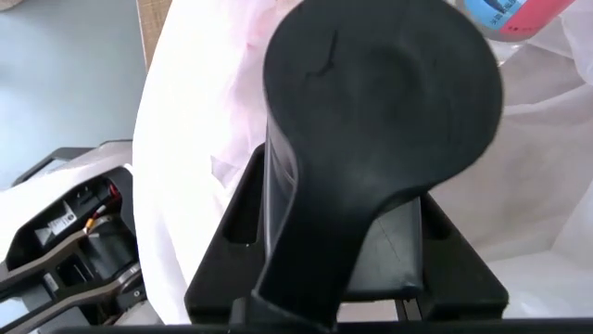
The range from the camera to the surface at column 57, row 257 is 641 mm.
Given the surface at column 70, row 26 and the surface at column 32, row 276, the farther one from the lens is the surface at column 70, row 26.
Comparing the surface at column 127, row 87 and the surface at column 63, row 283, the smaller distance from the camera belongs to the surface at column 63, row 283.
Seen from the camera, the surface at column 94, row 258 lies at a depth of 677 mm.
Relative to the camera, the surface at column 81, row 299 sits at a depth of 626 mm.
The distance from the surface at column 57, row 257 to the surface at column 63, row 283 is 56 mm.
